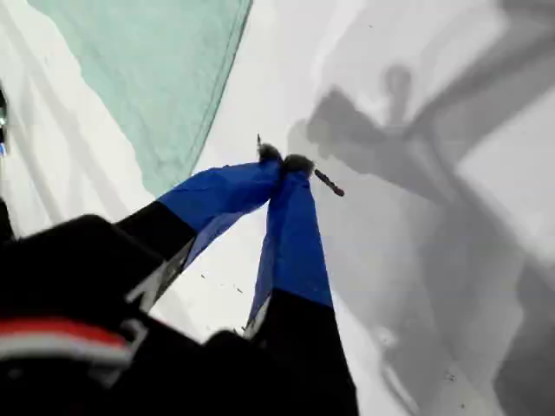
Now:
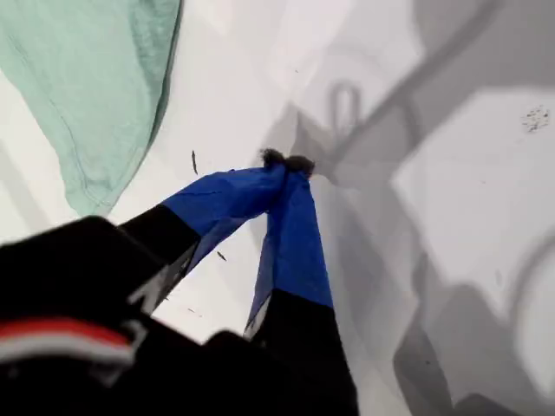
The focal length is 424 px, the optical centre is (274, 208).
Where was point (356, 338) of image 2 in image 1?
[441, 344]
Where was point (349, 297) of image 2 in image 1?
[429, 294]
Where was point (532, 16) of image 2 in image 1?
out of view
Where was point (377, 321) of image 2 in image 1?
[467, 324]
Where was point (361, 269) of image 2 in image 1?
[441, 259]
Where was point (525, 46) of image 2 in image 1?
out of view
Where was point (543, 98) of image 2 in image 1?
out of view
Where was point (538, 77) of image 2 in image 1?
out of view
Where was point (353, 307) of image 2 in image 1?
[434, 306]
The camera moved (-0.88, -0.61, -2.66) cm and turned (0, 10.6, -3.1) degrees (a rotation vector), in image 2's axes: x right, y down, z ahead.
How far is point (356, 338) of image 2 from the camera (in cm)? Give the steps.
In image 1: (441, 344)
Lens distortion: small
With the camera's turn undone = (441, 344) rotated by (0, -10.6, 3.1) degrees = (349, 343)
Disparity in x = 349 − 356 = -7 px, too small to triangulate
Depth by eye ≈ 19.6 cm
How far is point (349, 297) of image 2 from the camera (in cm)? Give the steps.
In image 1: (429, 294)
Lens distortion: small
With the camera's turn undone = (429, 294) rotated by (0, -10.6, 3.1) degrees = (340, 296)
Disparity in x = 340 − 349 = -9 px, too small to triangulate
Depth by eye ≈ 19.4 cm
